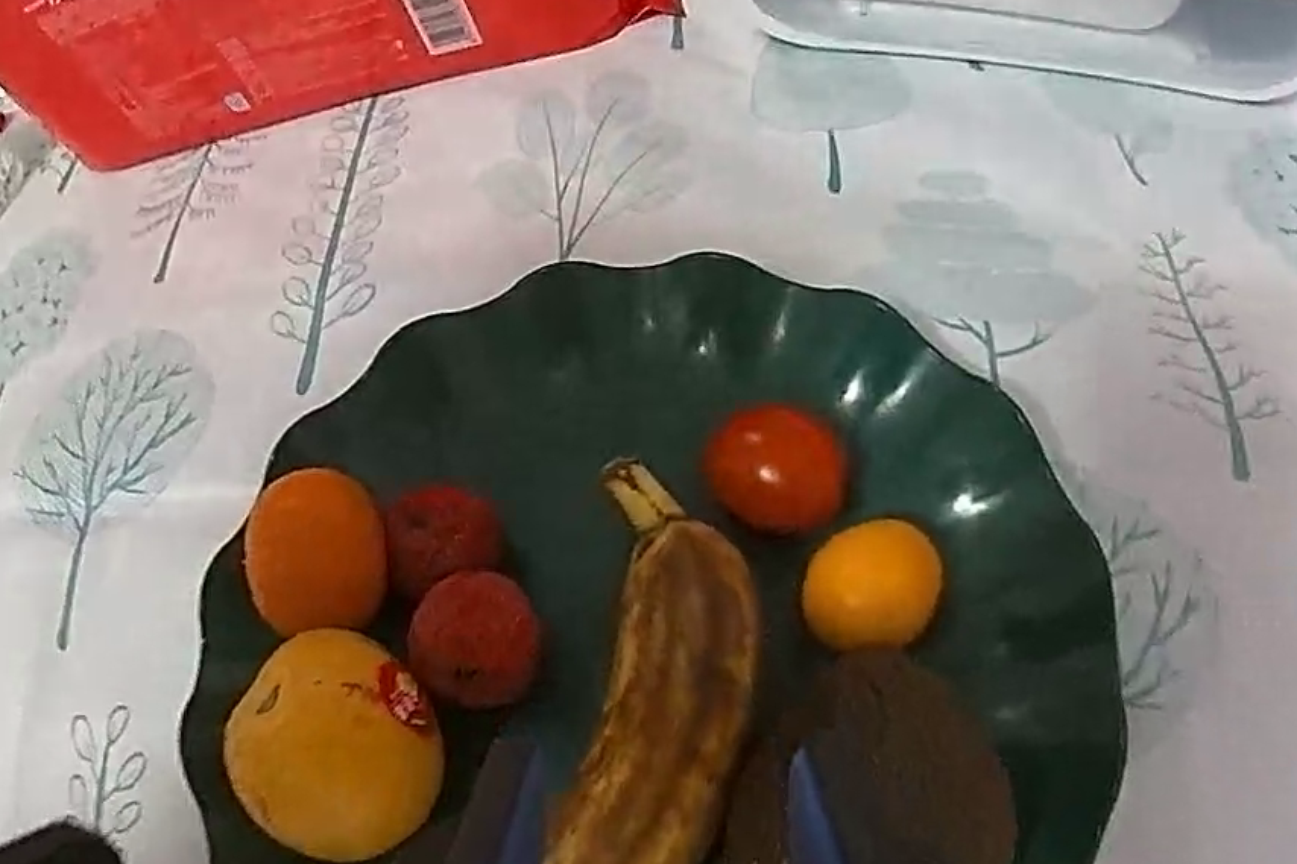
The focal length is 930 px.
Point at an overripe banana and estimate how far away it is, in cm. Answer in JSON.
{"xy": [632, 825], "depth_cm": 18.8}
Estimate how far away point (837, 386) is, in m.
0.25
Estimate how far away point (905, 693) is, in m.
0.18
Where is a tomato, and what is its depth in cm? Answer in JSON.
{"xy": [776, 462], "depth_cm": 22.9}
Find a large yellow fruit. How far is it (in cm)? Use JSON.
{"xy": [328, 743], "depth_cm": 19.2}
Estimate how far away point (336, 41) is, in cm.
31.5
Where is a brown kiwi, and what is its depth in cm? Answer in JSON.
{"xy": [936, 770], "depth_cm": 16.9}
